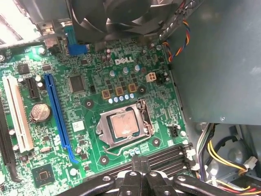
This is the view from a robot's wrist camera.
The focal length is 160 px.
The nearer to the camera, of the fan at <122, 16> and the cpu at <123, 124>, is the fan.
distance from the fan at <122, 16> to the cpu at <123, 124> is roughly 12.7 cm
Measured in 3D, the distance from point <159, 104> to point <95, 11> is 14.4 cm.
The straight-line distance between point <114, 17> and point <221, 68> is 11.4 cm.
